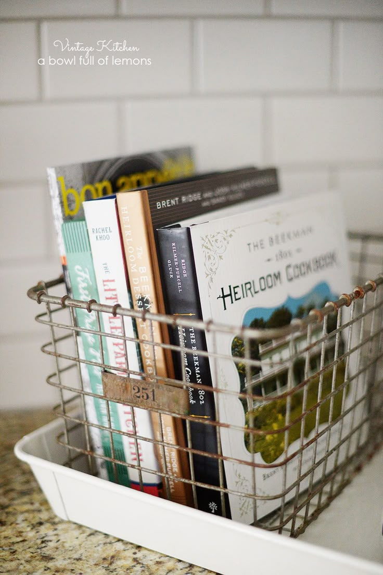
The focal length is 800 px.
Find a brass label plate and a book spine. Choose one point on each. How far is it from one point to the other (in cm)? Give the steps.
Brass label plate: pixel (145, 393), depth ≈ 65.6 cm
Book spine: pixel (151, 334), depth ≈ 64.2 cm
Difference across the image ≈ 5.0 cm
Depth difference = 65.6 − 64.2 = 1.4 cm
Distance = √(difference across the image² + depth difference²) = √(5.0² + 1.4²) = 5.2 cm
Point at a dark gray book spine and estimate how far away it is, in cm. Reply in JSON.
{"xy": [191, 362], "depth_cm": 66.6}
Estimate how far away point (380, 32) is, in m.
0.93
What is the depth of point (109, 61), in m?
0.90
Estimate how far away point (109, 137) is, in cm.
92.3
